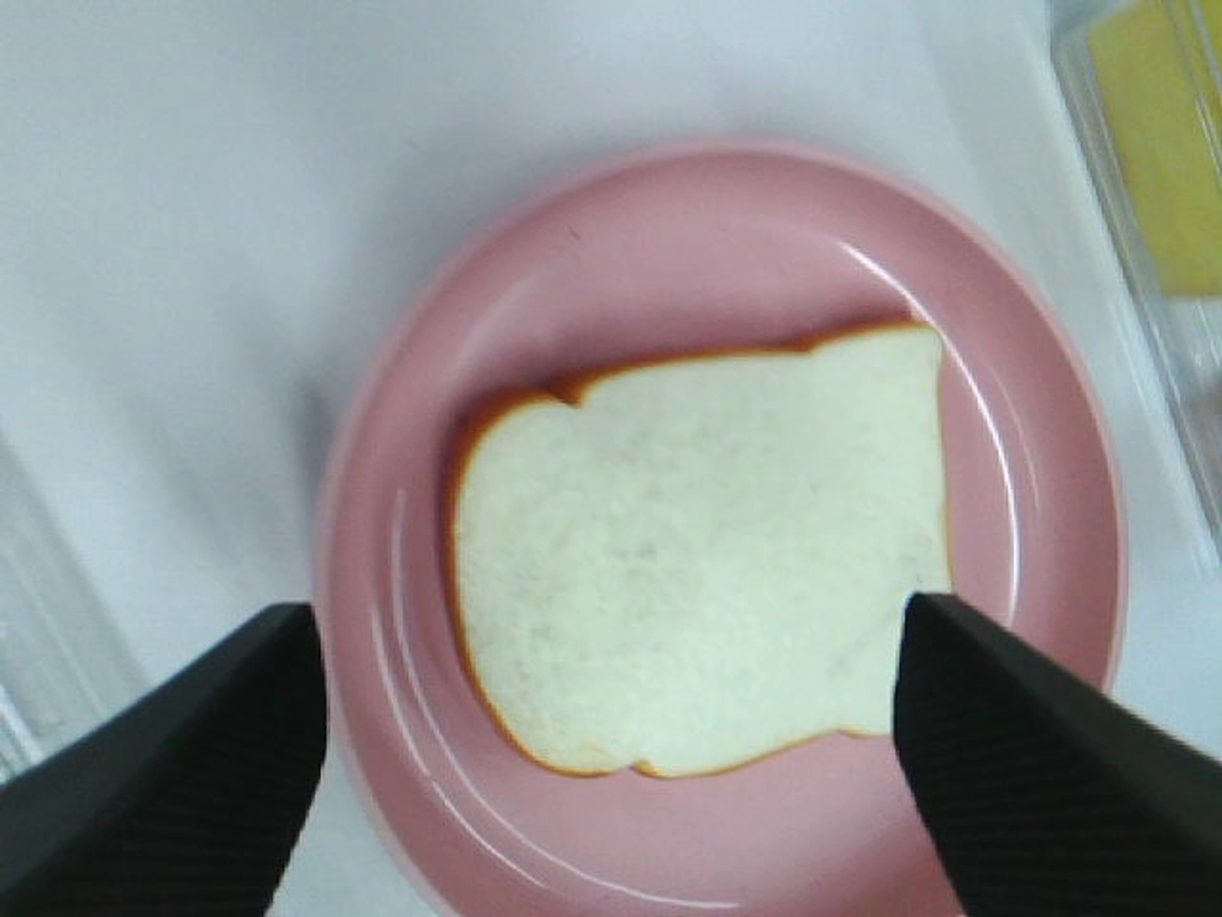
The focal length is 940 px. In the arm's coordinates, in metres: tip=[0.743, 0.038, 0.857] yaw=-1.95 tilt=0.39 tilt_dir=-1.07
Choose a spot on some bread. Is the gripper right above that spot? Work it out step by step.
Bread: pixel (707, 545)
Spot straight below the gripper: (486, 524)
Offset right in the image ≈ 0.053 m
Offset up in the image ≈ -0.005 m
Image right, in the arm's axes = (cos(yaw), sin(yaw)) = (cos(-1.95), sin(-1.95)) = (-0.370, -0.929)
Image up, in the arm's axes = (-sin(yaw), cos(yaw)) = (0.929, -0.370)
Move = offset right × image right + offset up × image up = 0.053 × (-0.370, -0.929) + (-0.005) × (0.929, -0.370) = (-0.024, -0.047) m
Goal = tip + move = (0.743, 0.038) + (-0.024, -0.047) = (0.719, -0.009) m
Length of the move = √((-0.024)² + (-0.047)²) = 0.053 m
Lined up (within 0.02 m)? 0.053 ≥ 0.02, so no
